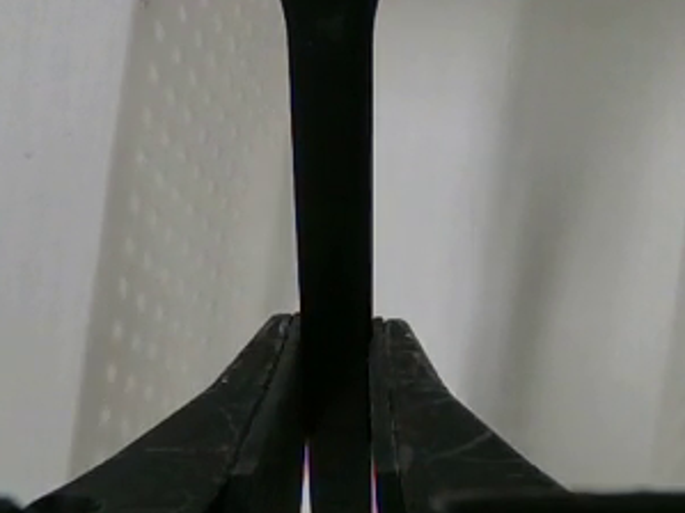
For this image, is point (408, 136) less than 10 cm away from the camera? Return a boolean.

False

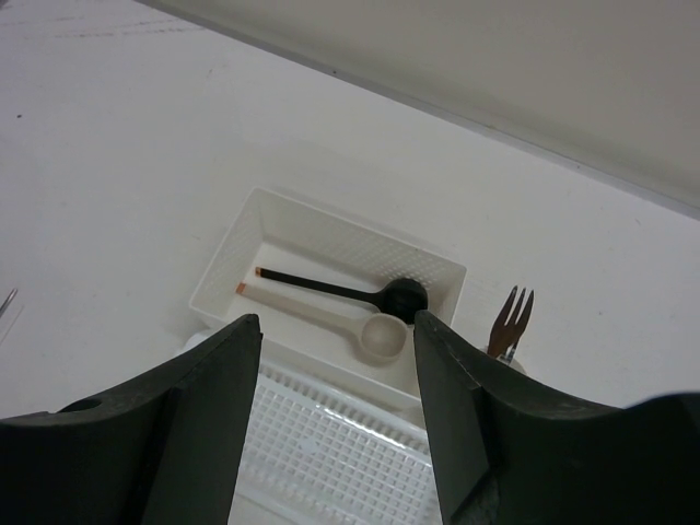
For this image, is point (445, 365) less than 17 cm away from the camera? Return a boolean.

True

